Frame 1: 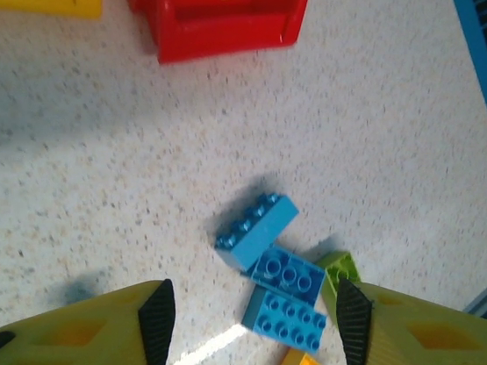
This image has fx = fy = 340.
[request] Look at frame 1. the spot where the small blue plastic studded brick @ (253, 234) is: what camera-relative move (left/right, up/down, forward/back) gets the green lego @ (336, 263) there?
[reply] Left by 73 mm, up by 34 mm, back by 49 mm
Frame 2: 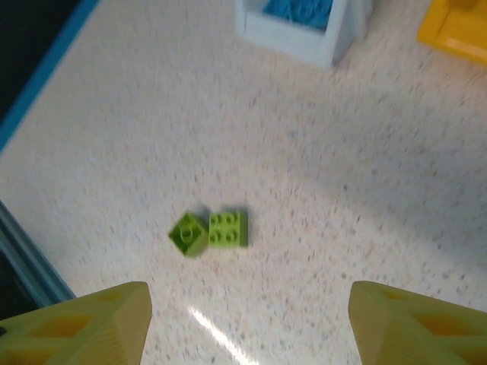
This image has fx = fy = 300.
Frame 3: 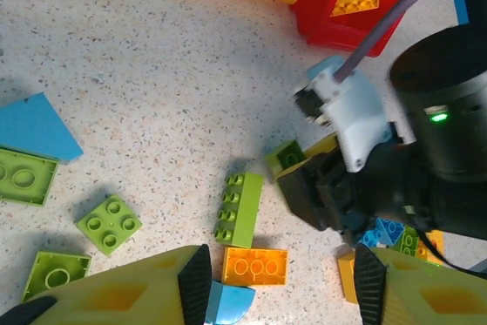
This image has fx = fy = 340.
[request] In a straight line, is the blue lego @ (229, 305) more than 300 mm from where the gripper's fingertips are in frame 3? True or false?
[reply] False
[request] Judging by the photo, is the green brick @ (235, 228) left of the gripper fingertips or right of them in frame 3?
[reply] Left
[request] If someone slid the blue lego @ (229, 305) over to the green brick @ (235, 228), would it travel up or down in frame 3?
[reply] Up
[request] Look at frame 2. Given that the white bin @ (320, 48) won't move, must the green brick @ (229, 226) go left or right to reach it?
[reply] Right
